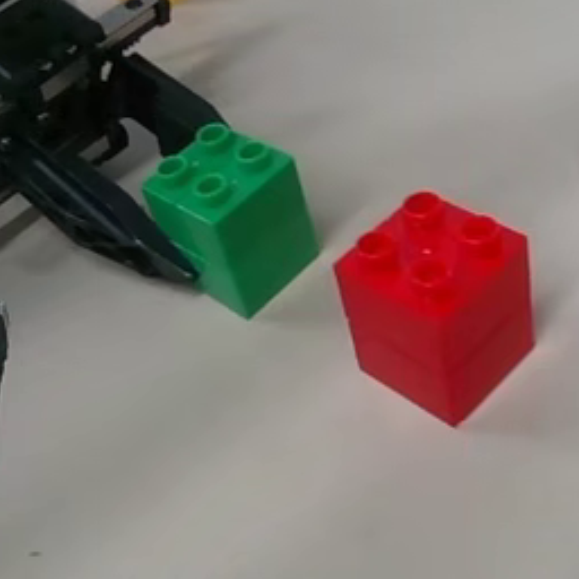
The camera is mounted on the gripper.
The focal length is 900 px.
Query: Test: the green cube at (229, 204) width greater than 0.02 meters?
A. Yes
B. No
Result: A
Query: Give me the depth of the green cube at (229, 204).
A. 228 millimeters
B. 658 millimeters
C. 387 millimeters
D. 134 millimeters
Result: A
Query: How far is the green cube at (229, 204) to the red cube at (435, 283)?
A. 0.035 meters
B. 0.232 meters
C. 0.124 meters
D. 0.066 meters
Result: D
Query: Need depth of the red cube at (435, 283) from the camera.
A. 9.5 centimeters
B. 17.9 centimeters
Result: B
